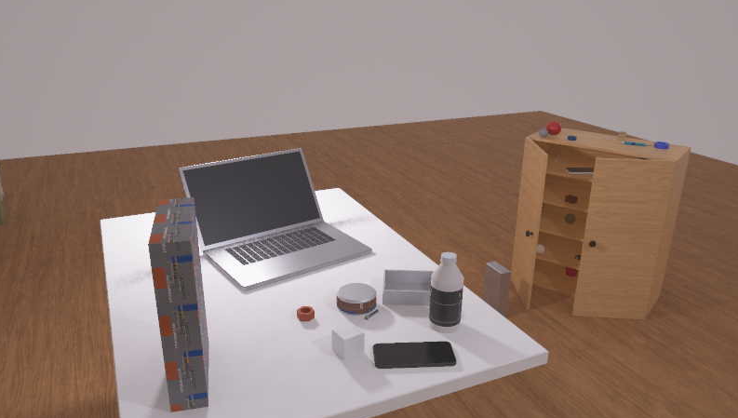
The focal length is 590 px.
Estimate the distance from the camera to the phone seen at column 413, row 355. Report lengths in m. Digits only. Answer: 1.081
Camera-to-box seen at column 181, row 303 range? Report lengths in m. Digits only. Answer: 0.883
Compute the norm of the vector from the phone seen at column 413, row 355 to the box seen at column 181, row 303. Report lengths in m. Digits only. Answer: 0.432
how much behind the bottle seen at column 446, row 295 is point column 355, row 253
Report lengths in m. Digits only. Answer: 0.347
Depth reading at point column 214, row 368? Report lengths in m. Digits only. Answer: 1.054
